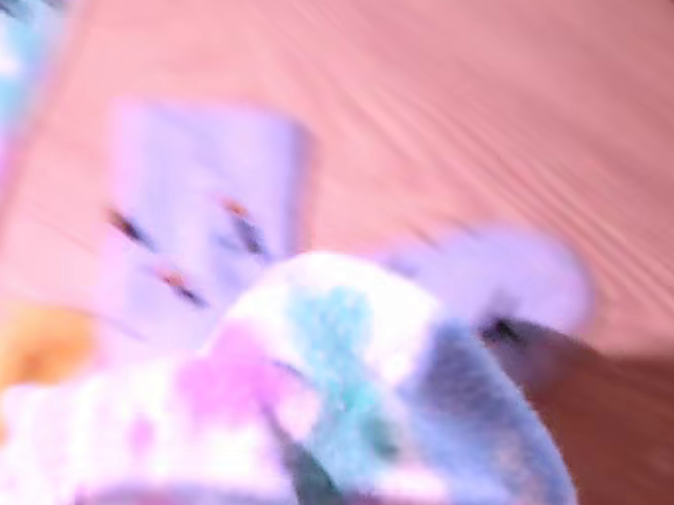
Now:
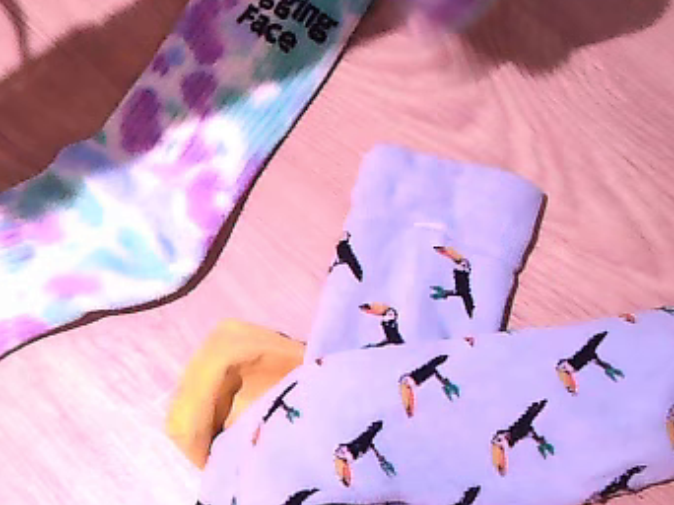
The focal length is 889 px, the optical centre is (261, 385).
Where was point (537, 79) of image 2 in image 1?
[276, 12]
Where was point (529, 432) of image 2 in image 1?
hidden
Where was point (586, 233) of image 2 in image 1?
[347, 158]
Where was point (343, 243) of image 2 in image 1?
[117, 214]
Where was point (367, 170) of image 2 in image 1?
[125, 132]
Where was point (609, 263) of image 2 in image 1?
[378, 186]
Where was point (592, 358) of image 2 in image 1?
hidden
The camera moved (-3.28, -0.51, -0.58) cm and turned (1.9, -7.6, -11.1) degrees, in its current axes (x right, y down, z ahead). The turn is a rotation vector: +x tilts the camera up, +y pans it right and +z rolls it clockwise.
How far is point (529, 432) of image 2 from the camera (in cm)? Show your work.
Match in image 1: hidden, so can't triangulate
Estimated depth ≈ 33.6 cm
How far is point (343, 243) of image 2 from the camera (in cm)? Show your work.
Match in image 1: (117, 214)
Lens distortion: small
Without the rotation = (117, 214) rotated by (-1.9, 7.6, 11.1) degrees = (268, 233)
Shift in x = 268 - 343 = -75 px
Pixels from centre = 268 - 261 = 7 px
Depth = (focal length · move right - pixels from centre · move ahead) / shift = (889 · (-3.28) - 7 · (-0.58)) / (-75) = (-2915.92 - (-4.06)) / (-75) = -2911.86 / (-75) = 38.8 cm
